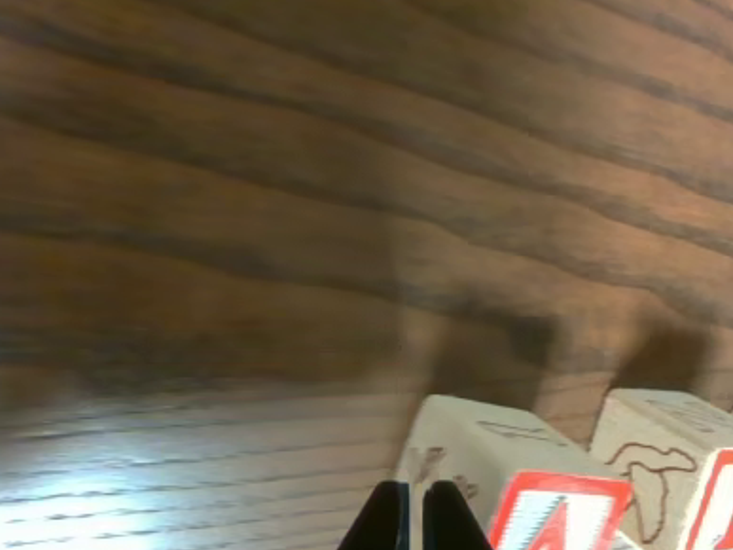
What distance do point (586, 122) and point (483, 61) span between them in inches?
1.05

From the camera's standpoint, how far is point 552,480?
98 mm

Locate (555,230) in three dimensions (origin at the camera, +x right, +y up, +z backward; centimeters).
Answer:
(3.9, 0.9, -12.3)

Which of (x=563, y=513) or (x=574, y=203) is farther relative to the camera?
(x=574, y=203)

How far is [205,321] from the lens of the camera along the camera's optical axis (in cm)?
10.0

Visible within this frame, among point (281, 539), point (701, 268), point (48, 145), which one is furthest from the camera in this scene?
point (701, 268)

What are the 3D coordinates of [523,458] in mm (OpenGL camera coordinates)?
(26, -31, -101)

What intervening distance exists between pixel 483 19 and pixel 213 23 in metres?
0.046

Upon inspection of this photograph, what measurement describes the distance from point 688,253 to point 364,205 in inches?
3.32

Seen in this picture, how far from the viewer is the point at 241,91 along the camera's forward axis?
0.094 metres

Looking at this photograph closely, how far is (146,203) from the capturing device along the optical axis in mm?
93

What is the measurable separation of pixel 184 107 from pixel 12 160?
0.023 metres

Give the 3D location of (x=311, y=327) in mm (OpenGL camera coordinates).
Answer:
(-9, -9, -108)

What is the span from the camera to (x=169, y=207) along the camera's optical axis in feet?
0.309

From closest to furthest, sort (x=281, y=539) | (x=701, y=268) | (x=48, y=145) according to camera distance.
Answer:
(x=48, y=145)
(x=281, y=539)
(x=701, y=268)

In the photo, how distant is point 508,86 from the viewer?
111 mm

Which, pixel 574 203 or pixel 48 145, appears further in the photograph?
pixel 574 203

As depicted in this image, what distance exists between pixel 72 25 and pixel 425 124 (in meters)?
0.054

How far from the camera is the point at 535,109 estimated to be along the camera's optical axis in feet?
0.376

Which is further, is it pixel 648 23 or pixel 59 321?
pixel 648 23

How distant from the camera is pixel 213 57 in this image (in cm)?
9.2

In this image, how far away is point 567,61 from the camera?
115 mm

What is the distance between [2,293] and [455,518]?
69 millimetres
